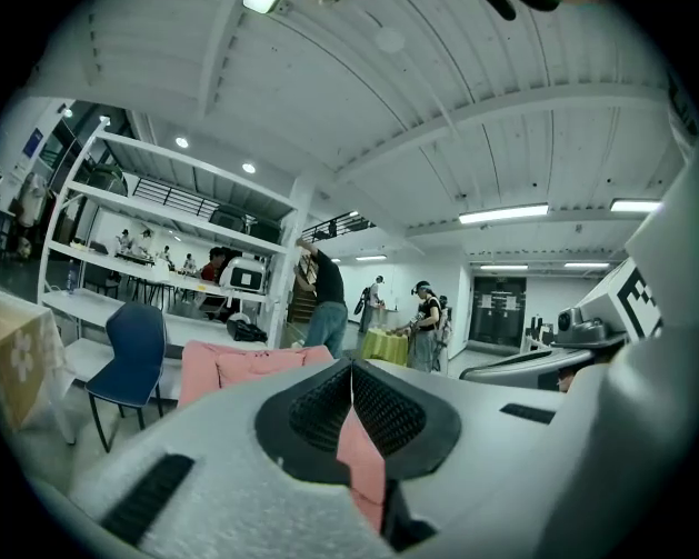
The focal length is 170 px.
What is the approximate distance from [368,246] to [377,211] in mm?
2206

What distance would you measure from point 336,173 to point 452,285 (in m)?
3.530

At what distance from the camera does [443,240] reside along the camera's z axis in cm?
369.5

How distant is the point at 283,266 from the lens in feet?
4.325

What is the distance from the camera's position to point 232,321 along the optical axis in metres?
1.258

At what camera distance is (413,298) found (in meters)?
4.295

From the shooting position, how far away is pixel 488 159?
4.289 ft

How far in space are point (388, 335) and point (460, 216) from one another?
1.932 metres

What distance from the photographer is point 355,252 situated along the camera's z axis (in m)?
5.611

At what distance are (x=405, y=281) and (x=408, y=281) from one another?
0.323ft

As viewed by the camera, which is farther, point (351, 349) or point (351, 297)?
point (351, 297)

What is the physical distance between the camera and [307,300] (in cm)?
444.5

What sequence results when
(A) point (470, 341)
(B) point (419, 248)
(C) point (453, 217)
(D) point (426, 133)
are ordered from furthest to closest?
(A) point (470, 341)
(B) point (419, 248)
(C) point (453, 217)
(D) point (426, 133)

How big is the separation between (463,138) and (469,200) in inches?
43.76

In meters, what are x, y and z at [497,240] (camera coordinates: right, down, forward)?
(3.254, -0.845, 2.935)

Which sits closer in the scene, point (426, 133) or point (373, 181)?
point (426, 133)

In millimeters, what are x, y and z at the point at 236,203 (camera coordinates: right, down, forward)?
(-1138, -755, 1411)

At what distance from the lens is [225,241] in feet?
4.473

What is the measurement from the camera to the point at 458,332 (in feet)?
12.834

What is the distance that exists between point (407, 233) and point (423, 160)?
189.5 centimetres

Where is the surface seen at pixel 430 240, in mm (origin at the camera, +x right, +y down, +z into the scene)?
(2015, -964, 3867)

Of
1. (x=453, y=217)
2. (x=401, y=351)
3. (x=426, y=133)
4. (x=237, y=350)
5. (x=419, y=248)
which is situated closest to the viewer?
(x=237, y=350)

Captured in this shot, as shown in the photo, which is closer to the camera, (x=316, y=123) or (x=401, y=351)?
(x=316, y=123)
